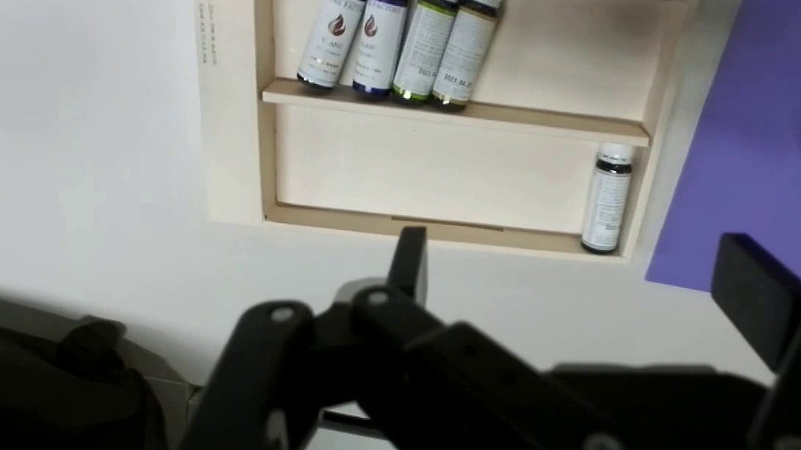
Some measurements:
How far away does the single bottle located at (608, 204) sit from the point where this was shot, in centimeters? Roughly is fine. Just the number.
36
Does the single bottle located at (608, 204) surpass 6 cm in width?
no
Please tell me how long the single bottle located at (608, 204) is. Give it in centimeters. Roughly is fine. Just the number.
8
